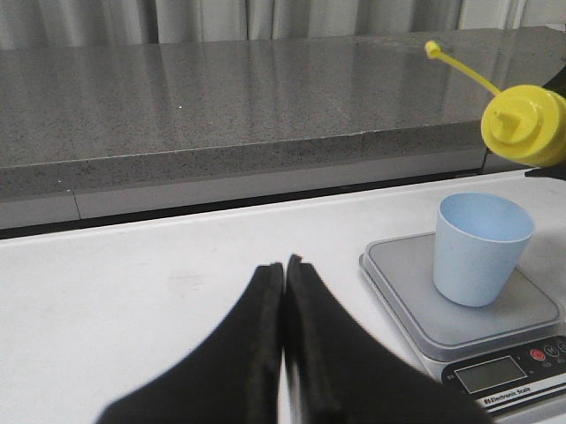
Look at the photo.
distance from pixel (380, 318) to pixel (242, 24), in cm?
87.3 centimeters.
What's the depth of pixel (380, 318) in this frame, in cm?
42.5 centimeters.
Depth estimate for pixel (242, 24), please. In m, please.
1.081 meters.
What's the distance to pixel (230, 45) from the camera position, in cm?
104.3 centimeters.
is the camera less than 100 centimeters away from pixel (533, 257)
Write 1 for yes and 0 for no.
1
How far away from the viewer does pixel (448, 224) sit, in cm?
36.2 centimeters.
